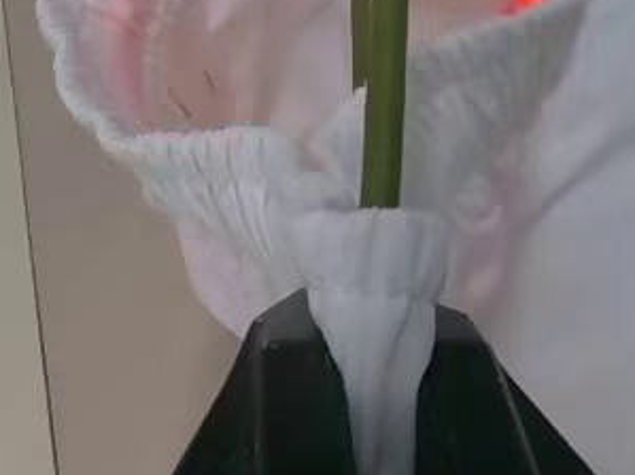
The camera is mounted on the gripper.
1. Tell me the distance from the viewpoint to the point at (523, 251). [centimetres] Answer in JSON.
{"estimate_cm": 25.7}
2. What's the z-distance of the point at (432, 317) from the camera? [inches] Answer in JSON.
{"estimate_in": 3.0}
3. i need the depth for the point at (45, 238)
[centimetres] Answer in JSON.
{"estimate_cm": 35.6}
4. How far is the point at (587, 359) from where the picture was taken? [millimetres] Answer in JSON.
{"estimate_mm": 235}
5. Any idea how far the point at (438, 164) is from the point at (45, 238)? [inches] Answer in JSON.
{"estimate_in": 11.6}
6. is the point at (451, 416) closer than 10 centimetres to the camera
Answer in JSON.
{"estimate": true}
